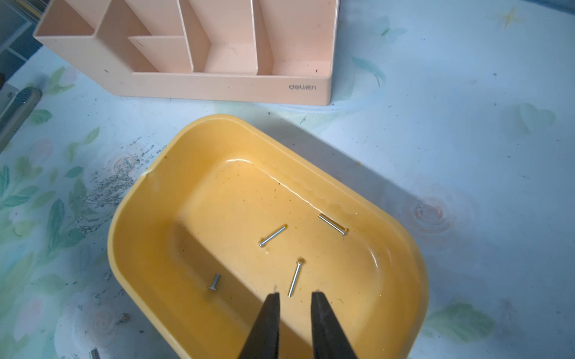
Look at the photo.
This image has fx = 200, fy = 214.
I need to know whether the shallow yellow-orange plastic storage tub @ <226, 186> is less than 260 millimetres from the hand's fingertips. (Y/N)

Y.

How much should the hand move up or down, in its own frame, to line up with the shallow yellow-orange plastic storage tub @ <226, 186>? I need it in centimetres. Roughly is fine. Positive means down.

2

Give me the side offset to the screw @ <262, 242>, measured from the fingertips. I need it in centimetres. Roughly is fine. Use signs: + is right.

-3

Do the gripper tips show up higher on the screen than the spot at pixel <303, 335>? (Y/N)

Y.

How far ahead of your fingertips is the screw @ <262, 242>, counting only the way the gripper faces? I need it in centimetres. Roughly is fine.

11

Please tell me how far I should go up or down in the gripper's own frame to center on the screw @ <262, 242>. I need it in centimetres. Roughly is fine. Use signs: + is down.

6

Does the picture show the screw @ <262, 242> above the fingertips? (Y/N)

Y.

